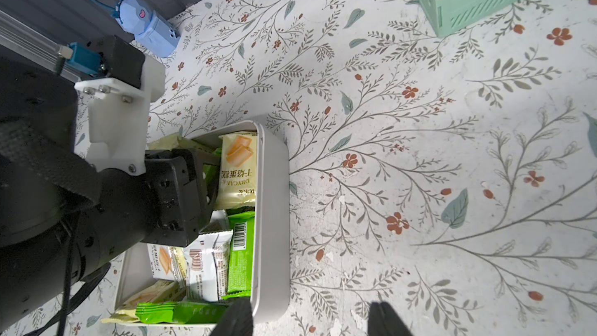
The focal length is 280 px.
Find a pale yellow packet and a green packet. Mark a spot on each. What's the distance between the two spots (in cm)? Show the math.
Pale yellow packet: at (240, 144), depth: about 29.5 cm
Green packet: at (180, 313), depth: about 24.4 cm
Offset in the image plane: about 14.6 cm
Depth offset = 29.5 - 24.4 = 5.1 cm
Straight-line distance = sqrt(offset in the image plane^2 + depth offset^2) = sqrt(14.6^2 + 5.1^2) = 15.5 cm
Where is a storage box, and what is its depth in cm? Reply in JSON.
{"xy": [271, 292], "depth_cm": 24.9}
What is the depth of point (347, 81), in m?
0.34
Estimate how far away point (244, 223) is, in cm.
28.3
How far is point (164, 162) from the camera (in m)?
0.22
